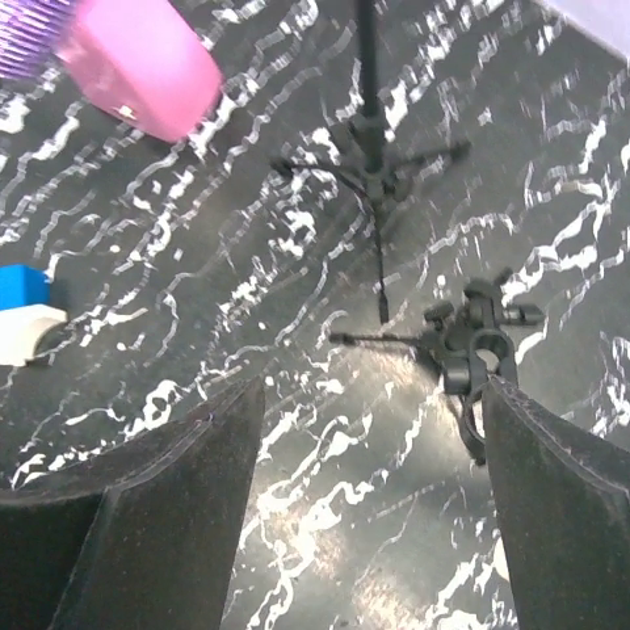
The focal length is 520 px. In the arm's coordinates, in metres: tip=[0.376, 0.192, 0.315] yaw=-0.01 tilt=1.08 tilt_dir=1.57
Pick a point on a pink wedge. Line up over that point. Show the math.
Pink wedge: pixel (139, 66)
Going straight down, the gripper lands at: (380, 417)
Error right in the picture ≈ -0.190 m
Error up in the picture ≈ 0.268 m
Picture right, in the arm's axes = (cos(yaw), sin(yaw)) = (cos(-0.01), sin(-0.01)) = (1.000, -0.010)
Picture up, in the arm's axes = (-sin(yaw), cos(yaw)) = (0.010, 1.000)
Move = error right · picture right + error up · picture up = -0.190 · (1.000, -0.010) + 0.268 · (0.010, 1.000) = (-0.187, 0.270) m
Target = tip + move = (0.376, 0.192) + (-0.187, 0.270) = (0.189, 0.462) m
Distance to move = √((-0.187)² + 0.270²) = 0.328 m
Lined up before the move (within 0.02 m)? 0.328 ≥ 0.02, so no
